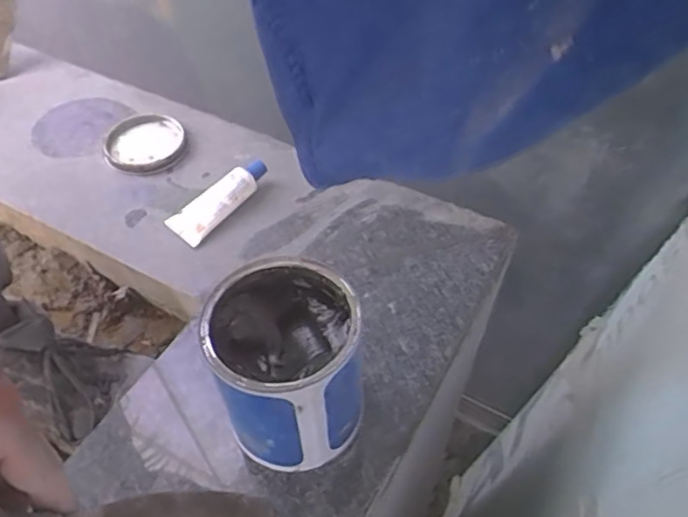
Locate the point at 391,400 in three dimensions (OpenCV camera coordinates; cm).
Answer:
(3.7, 11.2, 47.9)

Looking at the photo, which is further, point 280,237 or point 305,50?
point 280,237

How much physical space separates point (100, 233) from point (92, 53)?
0.603m

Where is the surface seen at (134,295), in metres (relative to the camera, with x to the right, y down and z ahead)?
(-0.244, 0.043, 0.706)

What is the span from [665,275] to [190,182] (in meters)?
0.550

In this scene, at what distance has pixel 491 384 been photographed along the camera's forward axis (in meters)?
1.229

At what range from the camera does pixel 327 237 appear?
59.1 centimetres

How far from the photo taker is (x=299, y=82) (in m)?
0.156

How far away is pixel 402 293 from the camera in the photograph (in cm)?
54.7

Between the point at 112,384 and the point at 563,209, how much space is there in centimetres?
61.5

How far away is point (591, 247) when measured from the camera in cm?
85.9

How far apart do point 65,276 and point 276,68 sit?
65.6cm

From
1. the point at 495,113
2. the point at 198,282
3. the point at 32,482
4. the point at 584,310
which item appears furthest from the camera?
the point at 584,310

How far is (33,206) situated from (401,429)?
1.422 ft

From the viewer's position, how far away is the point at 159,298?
690mm

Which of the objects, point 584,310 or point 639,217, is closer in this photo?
point 639,217

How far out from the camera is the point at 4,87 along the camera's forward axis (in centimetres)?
74.9

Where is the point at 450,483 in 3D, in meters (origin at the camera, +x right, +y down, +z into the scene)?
(0.255, 0.540, 1.461)

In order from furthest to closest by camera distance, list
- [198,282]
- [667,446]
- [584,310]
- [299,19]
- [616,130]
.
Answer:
[584,310]
[616,130]
[198,282]
[667,446]
[299,19]

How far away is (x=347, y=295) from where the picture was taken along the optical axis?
39.3cm

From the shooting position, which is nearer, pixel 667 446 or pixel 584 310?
pixel 667 446

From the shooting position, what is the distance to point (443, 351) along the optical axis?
0.507m

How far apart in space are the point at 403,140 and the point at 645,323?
2.254 feet
